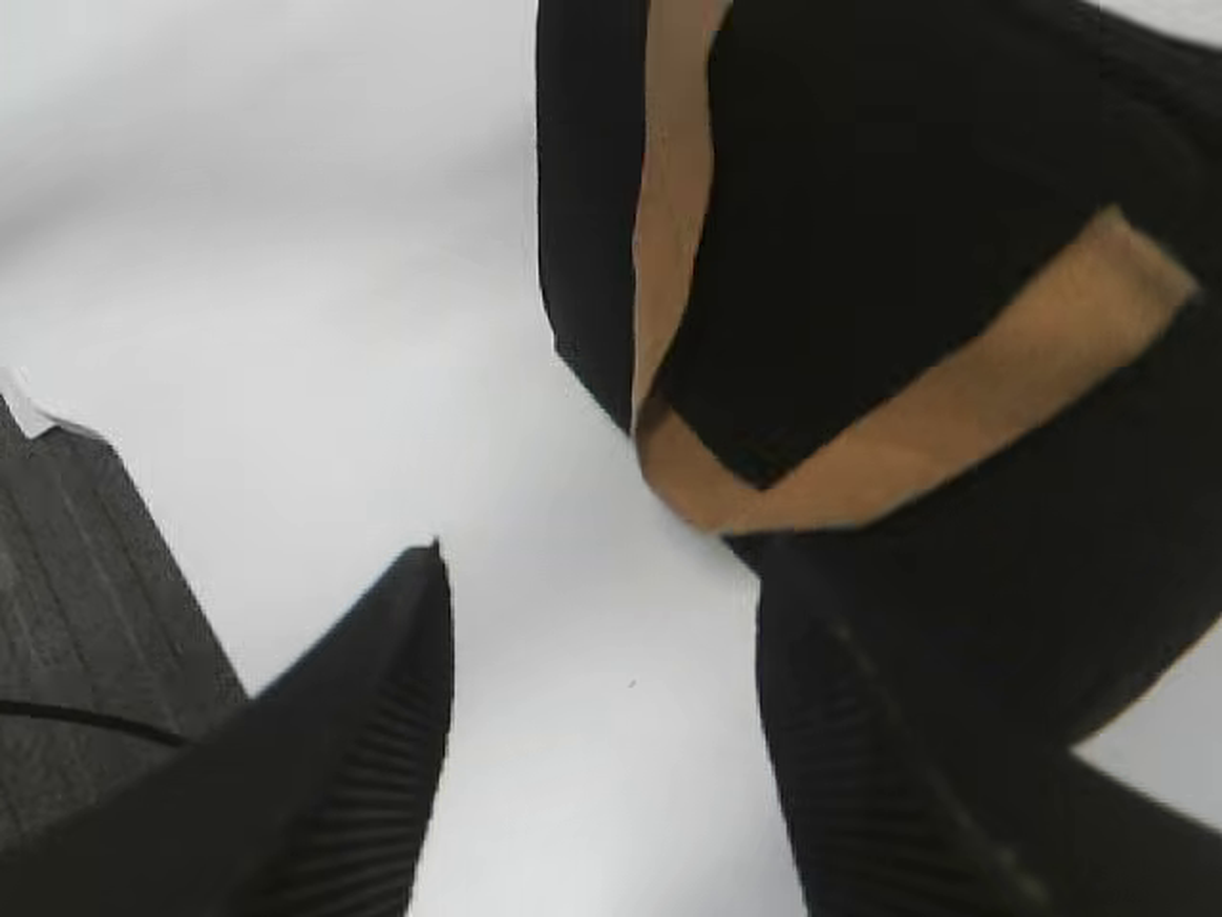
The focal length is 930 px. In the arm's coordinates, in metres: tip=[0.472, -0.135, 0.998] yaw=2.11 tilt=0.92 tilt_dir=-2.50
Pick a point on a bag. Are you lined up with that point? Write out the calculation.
Bag: pixel (917, 346)
Where the gripper would land if lowered vertically: (678, 802)
Gap right in the picture ≈ 0.068 m
Gap up in the picture ≈ 0.088 m
Picture right, in the arm's axes = (cos(yaw), sin(yaw)) = (cos(2.11), sin(2.11)) = (-0.513, 0.858)
Picture up, in the arm's axes = (-sin(yaw), cos(yaw)) = (-0.858, -0.513)
Move = gap right × picture right + gap up × picture up = 0.068 × (-0.513, 0.858) + 0.088 × (-0.858, -0.513) = (-0.110, 0.013) m
Target = tip + move = (0.472, -0.135) + (-0.110, 0.013) = (0.362, -0.122) m
Distance to move = √((-0.110)² + 0.013²) = 0.111 m
Lined up (within 0.02 m)? 0.111 ≥ 0.02, so no
